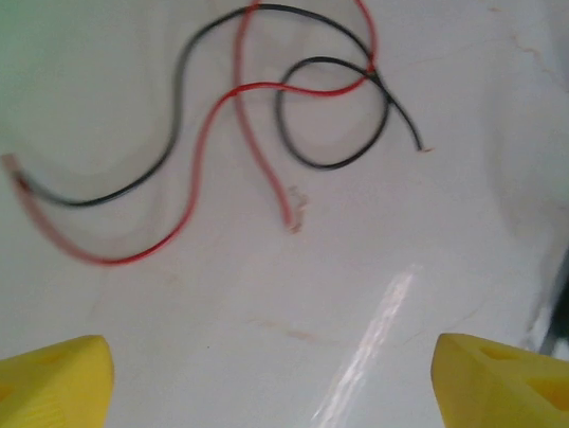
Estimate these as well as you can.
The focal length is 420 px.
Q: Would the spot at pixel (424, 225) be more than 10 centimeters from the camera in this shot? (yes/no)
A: Yes
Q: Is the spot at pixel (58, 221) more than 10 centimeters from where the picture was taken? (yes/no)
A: Yes
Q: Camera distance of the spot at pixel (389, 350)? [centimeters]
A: 23.6 centimeters
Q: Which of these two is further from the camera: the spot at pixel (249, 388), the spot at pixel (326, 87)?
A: The spot at pixel (326, 87)
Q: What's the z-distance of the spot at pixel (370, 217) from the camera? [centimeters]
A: 24.5 centimeters
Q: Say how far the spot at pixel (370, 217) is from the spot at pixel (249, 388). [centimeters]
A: 11.5 centimeters
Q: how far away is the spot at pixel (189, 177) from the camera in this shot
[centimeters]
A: 23.0 centimeters
